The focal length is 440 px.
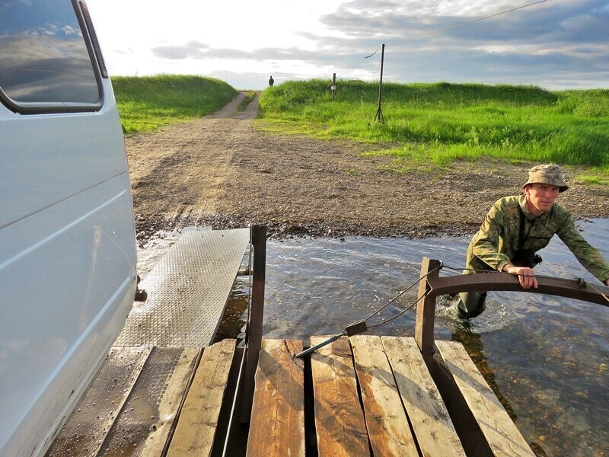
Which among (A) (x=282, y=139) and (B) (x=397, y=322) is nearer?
(B) (x=397, y=322)

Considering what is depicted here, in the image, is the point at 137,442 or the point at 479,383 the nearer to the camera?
the point at 137,442

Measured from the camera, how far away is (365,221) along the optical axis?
303 inches

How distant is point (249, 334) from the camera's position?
3.22m

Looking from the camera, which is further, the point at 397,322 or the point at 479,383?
the point at 397,322

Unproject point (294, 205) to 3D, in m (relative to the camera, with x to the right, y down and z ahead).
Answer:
(-0.19, -0.43, 8.20)

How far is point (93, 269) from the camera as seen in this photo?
2123mm

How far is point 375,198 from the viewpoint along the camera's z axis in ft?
29.1

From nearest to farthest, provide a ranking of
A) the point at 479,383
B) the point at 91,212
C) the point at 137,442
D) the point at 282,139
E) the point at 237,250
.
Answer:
the point at 91,212, the point at 137,442, the point at 479,383, the point at 237,250, the point at 282,139

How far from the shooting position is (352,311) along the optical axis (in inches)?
199

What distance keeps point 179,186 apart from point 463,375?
7232 millimetres

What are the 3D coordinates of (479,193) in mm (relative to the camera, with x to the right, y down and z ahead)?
(3827, -756, 9586)

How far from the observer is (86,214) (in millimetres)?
2086

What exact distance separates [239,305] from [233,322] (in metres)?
0.38

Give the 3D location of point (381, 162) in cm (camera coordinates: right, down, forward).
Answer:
(212, -182, 1216)

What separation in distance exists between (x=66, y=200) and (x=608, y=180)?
1332cm

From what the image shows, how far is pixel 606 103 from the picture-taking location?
96.3ft

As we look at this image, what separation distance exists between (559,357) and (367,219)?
3916 mm

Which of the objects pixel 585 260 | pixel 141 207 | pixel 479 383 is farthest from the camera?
pixel 141 207

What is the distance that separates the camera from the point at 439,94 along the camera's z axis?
116ft

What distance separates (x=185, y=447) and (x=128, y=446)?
38 centimetres

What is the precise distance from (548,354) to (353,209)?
439cm

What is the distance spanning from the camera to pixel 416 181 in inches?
404
